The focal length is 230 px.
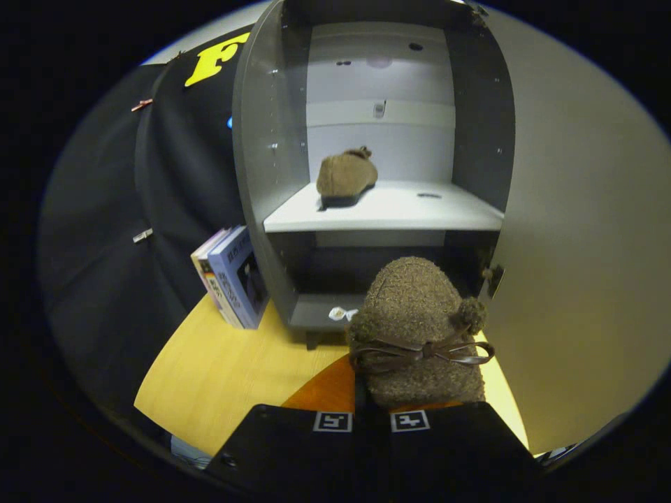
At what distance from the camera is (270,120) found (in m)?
0.270

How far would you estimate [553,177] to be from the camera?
5.48 inches

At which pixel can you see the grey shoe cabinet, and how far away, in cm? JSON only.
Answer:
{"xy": [254, 161], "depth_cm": 25.5}

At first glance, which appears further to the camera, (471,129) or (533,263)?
(471,129)

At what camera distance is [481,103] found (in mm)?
249

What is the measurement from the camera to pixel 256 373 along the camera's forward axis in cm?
40.3

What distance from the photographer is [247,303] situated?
50.7 centimetres

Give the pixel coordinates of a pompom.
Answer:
(471,316)

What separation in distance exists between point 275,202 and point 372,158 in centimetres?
26.1

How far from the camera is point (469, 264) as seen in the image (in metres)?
0.392

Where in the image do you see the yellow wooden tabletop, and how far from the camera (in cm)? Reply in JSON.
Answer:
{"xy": [219, 363], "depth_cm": 42.0}

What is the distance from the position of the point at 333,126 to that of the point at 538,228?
0.446 meters

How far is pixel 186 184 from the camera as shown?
60.2cm

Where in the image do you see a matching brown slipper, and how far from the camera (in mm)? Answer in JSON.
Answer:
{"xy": [346, 176], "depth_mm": 288}

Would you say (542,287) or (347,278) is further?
(347,278)

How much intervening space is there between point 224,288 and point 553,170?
59.2 cm

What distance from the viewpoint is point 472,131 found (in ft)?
1.037

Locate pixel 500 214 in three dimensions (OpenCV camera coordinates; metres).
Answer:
(0.237, -0.066, 0.268)

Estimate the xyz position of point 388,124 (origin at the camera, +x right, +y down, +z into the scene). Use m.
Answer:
(0.101, -0.317, 0.415)

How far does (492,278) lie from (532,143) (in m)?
0.231

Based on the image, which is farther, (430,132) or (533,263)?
(430,132)
